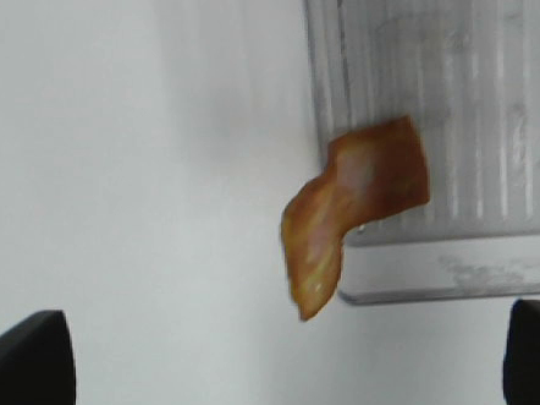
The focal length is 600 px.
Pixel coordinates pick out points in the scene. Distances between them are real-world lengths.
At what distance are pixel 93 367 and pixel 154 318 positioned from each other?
0.042 m

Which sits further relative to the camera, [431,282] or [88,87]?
[88,87]

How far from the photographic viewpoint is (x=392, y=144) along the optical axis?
0.884ft

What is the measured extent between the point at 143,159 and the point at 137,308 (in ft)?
0.246

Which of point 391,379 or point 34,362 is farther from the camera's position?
point 391,379

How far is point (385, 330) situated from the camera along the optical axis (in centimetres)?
29.7

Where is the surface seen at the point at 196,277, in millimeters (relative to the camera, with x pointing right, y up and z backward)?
(-36, -36, -295)

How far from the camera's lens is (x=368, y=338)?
0.980 feet

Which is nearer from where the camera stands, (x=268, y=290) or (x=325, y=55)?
(x=325, y=55)

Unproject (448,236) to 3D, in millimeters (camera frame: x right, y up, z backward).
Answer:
(85, -16, -284)

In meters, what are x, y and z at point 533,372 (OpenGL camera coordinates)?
(0.047, -0.031, -0.109)

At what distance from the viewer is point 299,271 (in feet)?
0.641

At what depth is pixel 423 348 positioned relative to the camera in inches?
11.76

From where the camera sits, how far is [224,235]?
0.947 ft

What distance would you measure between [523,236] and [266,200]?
0.399ft

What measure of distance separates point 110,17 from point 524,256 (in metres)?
0.219

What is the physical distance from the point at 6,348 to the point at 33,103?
0.199 m

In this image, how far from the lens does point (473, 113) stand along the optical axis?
0.881 ft

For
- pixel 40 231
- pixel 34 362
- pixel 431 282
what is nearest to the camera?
pixel 34 362

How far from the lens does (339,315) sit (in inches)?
11.66

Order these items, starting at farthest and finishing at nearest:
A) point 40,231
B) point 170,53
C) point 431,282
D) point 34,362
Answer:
point 40,231 → point 170,53 → point 431,282 → point 34,362

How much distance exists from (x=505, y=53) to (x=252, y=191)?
12.8cm

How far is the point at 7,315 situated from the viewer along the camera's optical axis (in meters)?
0.304
